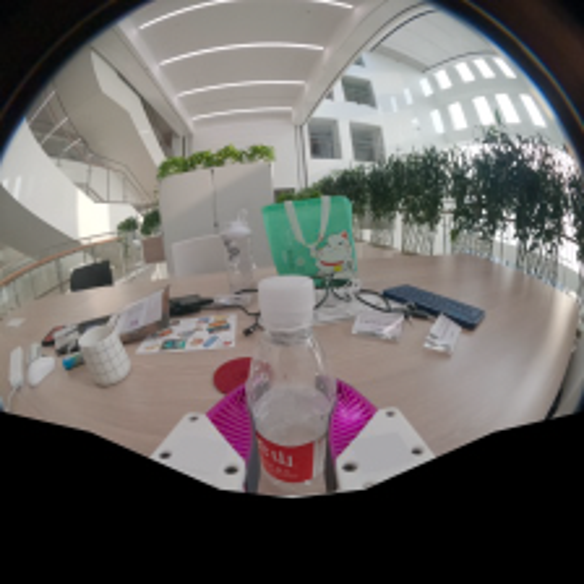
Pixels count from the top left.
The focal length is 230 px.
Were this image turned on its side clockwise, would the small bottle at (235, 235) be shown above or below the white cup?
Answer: Below
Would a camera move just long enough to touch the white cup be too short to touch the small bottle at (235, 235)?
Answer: Yes
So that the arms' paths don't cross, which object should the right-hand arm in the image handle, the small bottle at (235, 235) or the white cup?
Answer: The small bottle
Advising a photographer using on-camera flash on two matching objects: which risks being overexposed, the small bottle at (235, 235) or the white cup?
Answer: The white cup
